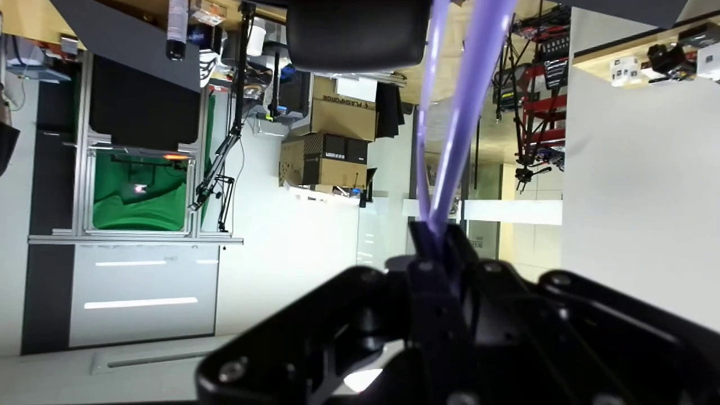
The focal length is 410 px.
Roughly how far is the spot at (246,233) from the spot at (262,335) in the actual scene? Answer in m. Leave out the unit. Answer: 4.11
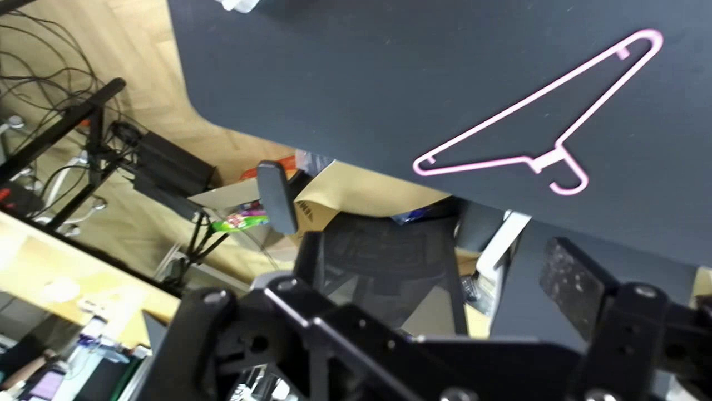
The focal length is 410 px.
Roughly how far is the spot at (383,201) from the spot at (471,224) in the actual scene? Answer in m. Leave out the unit. Answer: 0.29
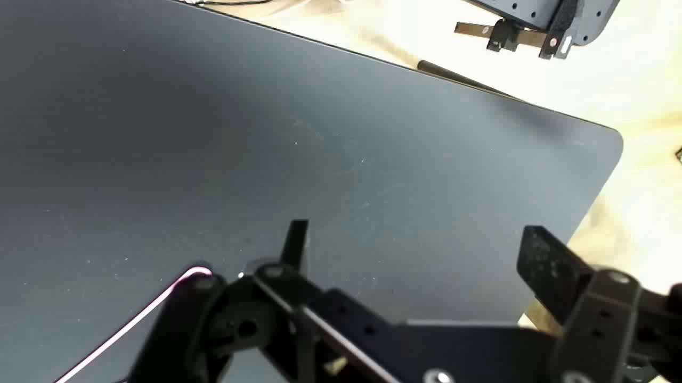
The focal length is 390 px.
Roughly how far is the spot at (429,309) from the spot at (193,141) in the actual scene? Answer in m. Leave out the unit. Answer: 0.51
